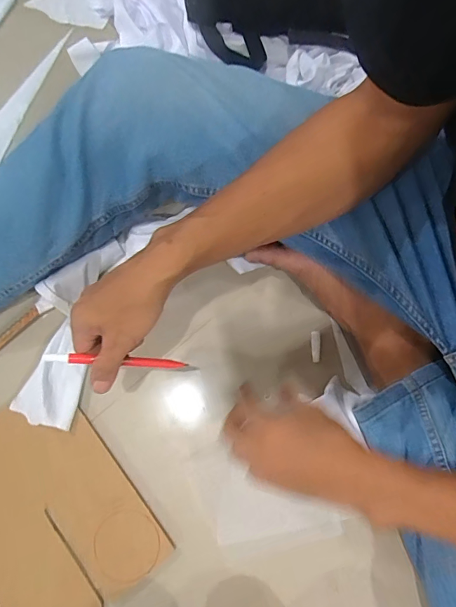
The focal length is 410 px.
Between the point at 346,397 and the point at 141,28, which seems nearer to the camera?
the point at 346,397

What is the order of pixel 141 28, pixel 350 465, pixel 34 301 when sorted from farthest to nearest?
1. pixel 141 28
2. pixel 34 301
3. pixel 350 465

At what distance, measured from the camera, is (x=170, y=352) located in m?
0.499

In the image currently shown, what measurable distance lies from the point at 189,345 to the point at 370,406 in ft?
0.726

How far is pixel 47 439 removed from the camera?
47.1cm

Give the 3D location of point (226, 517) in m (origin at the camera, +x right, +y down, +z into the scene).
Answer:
(-0.001, 0.242, 0.460)

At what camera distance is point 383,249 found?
1.332ft

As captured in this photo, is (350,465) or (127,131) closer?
(350,465)

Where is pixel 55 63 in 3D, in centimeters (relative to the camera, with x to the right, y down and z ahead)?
(-24.7, -34.3, 58.2)

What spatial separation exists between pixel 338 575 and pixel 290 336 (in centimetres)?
27.2

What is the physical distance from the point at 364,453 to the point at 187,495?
226 mm

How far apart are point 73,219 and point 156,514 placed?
33.9cm

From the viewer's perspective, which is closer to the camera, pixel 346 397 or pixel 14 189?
pixel 14 189

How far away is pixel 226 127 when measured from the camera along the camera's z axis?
1.302 feet

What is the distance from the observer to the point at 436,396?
441mm

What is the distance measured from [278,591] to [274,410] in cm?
19.4

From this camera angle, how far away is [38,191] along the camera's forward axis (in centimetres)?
43.0

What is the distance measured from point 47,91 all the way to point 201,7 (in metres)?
0.249

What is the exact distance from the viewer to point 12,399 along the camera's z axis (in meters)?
0.491

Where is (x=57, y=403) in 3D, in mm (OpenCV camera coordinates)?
(-197, 115, 469)

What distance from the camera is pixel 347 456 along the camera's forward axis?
0.329 m

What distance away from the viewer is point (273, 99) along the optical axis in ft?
1.333

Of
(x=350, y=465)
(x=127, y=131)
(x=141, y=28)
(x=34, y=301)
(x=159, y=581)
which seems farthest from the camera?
(x=141, y=28)
